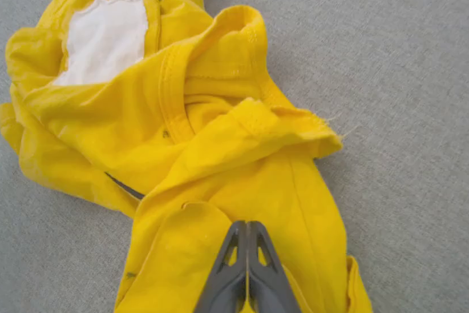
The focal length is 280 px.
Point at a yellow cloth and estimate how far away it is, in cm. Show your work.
Position in the image: (204, 143)
Edge pixels: (130, 247), (328, 126)
Apparent size = √((328 - 130)² + (247 - 126)²) = 232 px
Actual size ≈ 10.4 cm
Depth = focal length × actual size / apparent size = 280 × 10.4 / 232 = 12.6 cm
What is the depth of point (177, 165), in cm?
12.0
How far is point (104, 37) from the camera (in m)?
0.159
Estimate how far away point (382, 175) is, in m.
0.150
